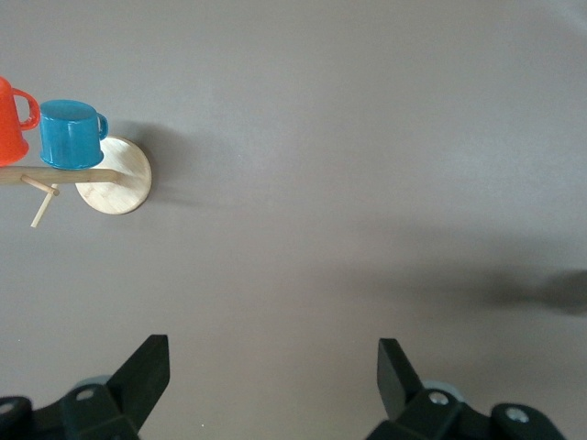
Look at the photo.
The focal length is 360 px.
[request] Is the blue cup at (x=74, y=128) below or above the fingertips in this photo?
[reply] In the photo, the blue cup at (x=74, y=128) is above the fingertips.
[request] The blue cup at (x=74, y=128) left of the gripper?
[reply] Yes.
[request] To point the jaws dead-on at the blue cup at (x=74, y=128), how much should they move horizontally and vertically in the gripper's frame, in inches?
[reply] Aligning the claw with the blue cup at (x=74, y=128) in gripper coordinates takes 10.6 inches to the left and 6.2 inches up.
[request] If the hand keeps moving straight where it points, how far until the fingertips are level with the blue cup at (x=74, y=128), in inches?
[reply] Moving straight along its axis, the tool tip reaches the level of the blue cup at (x=74, y=128) after 11.6 inches.
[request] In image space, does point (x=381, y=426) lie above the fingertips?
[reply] No.
